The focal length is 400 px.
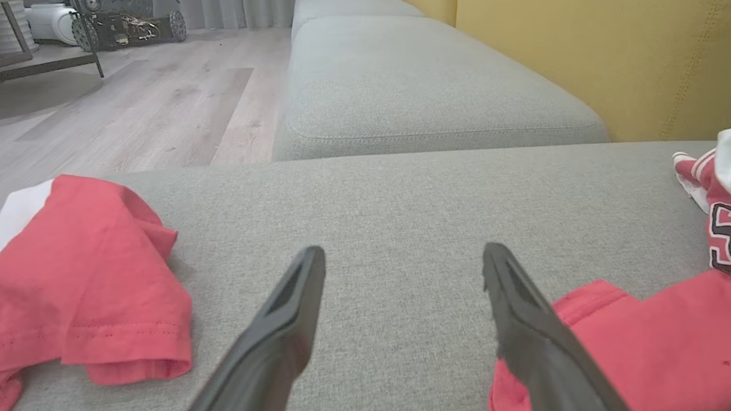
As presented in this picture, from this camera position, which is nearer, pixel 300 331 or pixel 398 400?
pixel 300 331

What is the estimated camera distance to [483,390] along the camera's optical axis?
0.628 feet

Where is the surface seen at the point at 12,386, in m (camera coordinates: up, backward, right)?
(-0.092, -0.207, -0.179)

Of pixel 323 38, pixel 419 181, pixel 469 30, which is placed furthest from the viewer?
pixel 469 30

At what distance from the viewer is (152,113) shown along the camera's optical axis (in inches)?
66.66

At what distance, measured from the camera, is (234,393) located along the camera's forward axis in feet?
0.215

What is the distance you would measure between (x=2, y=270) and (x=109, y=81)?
2283 millimetres

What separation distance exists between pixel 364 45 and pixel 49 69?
5.917 feet

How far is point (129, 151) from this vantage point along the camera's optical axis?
4.516 ft

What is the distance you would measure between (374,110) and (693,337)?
52.0 centimetres

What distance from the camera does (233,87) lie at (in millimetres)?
1999

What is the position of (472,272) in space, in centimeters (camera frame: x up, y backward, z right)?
(-4.5, -26.0, 7.1)

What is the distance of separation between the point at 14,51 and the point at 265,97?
77.00 inches

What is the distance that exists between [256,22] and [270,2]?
19.9 centimetres

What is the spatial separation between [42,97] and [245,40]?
1449mm

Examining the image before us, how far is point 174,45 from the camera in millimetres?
2860

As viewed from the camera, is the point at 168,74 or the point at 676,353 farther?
the point at 168,74

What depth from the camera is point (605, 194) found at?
0.336 m

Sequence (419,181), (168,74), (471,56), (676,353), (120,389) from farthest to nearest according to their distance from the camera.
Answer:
(168,74) > (471,56) > (419,181) > (120,389) > (676,353)

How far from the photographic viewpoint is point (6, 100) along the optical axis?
188.1 cm

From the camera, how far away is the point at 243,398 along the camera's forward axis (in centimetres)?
6.5

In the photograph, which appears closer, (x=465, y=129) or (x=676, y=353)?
(x=676, y=353)

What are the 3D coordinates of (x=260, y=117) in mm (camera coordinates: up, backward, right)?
(346, -1637, -410)
